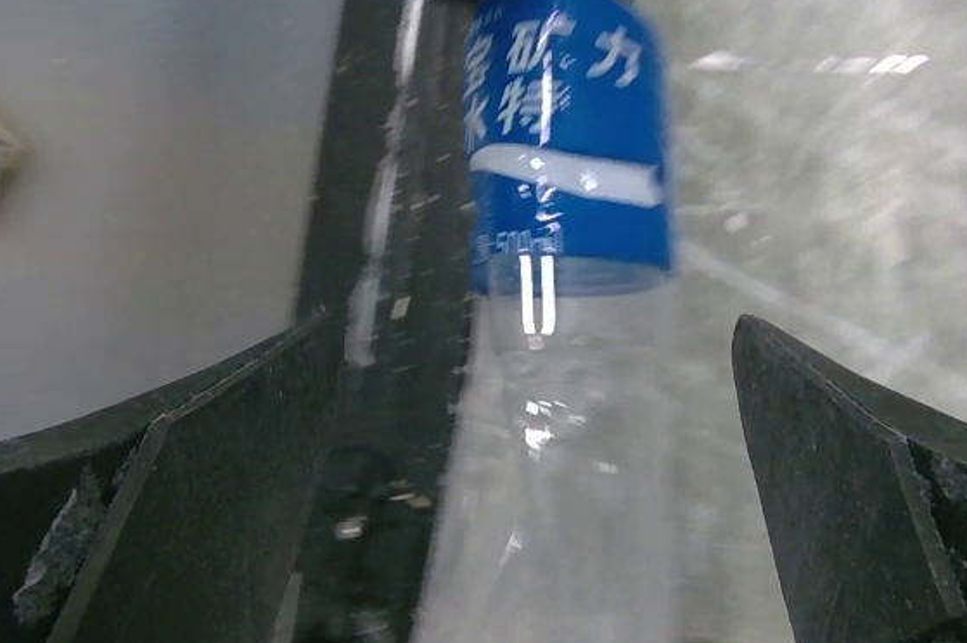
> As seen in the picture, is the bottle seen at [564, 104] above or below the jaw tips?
above
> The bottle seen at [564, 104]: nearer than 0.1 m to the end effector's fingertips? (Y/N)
Y
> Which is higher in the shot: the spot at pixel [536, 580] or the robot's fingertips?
the robot's fingertips
